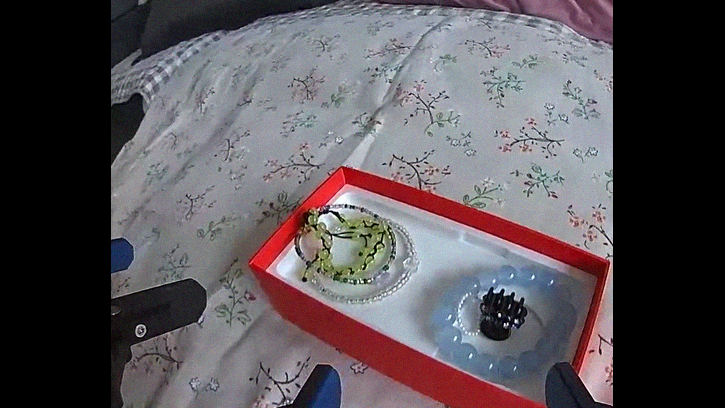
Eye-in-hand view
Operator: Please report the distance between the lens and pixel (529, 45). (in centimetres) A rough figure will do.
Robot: 38
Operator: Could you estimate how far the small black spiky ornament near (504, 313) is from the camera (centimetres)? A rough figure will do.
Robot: 16
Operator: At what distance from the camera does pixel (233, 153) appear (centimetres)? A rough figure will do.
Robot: 38
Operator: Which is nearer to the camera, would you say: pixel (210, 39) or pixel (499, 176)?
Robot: pixel (499, 176)
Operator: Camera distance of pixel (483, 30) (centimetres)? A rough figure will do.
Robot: 42
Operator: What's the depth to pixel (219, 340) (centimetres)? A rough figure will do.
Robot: 23
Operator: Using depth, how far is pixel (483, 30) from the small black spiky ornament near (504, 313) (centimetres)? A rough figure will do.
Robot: 38
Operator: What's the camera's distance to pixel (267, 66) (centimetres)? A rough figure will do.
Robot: 50
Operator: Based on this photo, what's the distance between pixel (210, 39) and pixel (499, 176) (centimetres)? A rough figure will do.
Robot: 79
